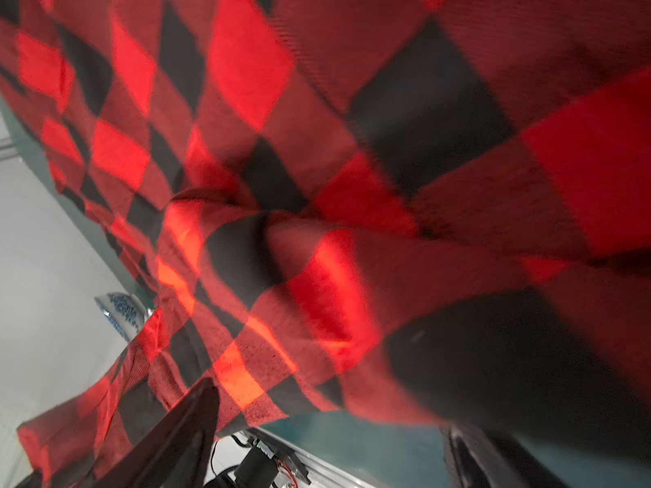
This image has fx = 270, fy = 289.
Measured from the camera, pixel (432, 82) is three inches away.
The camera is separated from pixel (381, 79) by three inches.
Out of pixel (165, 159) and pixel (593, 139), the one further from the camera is pixel (165, 159).
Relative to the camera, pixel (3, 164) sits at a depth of twenty-three inches.
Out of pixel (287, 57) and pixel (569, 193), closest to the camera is pixel (569, 193).
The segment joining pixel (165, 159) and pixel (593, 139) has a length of nine inches.
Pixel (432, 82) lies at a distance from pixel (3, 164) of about thirty-six inches.
